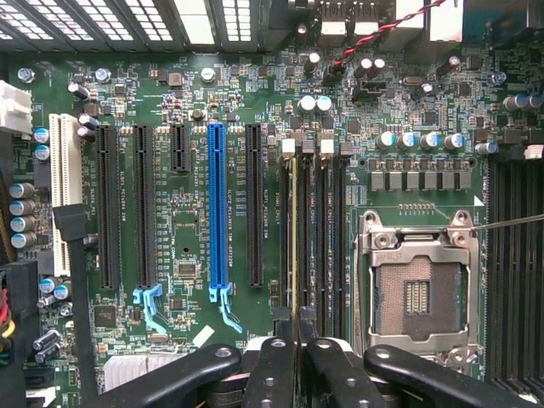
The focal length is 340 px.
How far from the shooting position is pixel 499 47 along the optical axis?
0.195m

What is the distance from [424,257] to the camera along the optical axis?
19.6cm

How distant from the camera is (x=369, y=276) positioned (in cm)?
19.6

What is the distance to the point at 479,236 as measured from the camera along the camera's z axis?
0.657 ft

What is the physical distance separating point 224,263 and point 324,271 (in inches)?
2.26

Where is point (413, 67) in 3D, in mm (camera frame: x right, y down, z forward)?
(84, -83, 195)

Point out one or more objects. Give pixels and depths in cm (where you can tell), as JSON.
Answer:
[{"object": "ram", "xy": [293, 238]}, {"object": "empty processor socket", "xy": [416, 292], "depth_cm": 19.7}]

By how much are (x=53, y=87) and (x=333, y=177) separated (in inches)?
6.54

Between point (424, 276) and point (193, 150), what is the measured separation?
15.4 cm

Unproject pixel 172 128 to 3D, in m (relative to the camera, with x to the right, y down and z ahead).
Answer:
(-0.054, -0.043, 0.182)

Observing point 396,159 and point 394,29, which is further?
point 396,159

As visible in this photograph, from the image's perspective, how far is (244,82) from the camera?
0.626 feet

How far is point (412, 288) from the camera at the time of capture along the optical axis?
0.196 metres

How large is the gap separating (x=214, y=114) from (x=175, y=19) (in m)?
0.051

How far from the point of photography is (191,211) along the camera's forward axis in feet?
0.629

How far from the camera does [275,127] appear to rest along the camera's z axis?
0.631 feet

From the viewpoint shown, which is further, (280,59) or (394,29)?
(280,59)
